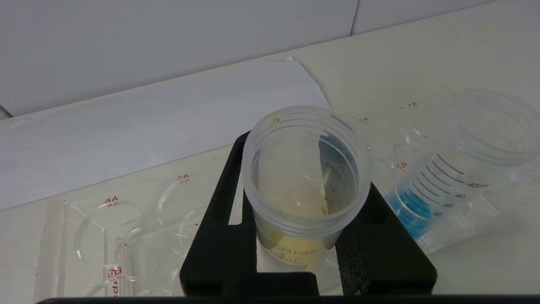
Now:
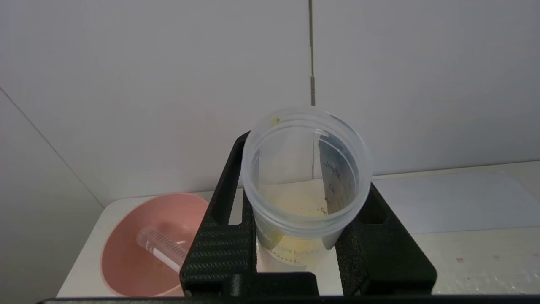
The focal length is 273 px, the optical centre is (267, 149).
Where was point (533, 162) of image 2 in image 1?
[323, 43]
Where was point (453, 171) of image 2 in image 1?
[226, 67]
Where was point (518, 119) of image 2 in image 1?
out of view
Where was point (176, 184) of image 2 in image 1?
out of view
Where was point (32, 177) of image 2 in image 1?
out of view
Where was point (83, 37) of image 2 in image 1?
out of view
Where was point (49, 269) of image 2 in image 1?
out of view
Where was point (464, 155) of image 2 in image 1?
[234, 41]
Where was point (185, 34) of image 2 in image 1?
out of view
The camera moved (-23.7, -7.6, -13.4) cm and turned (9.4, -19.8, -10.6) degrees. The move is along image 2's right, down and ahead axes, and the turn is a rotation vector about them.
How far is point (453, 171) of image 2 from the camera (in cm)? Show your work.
Same point in image 1: (226, 67)
Lens distortion: small
Without the rotation = (226, 67) rotated by (-9.4, 19.8, 10.6) degrees = (332, 116)
Disparity in x = 332 - 453 = -121 px
Pixels from centre = 332 - 267 = 65 px
Depth = (focal length * move right - pixels from centre * move ahead) / disparity = (273 * (-23.7) - 65 * (-13.4)) / (-121) = (-6470.1 - (-871)) / (-121) = -5599.1 / (-121) = 46.3 cm
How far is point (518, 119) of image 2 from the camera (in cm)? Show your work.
Same point in image 1: out of view, so can't triangulate
Estimated depth ~ 40.2 cm
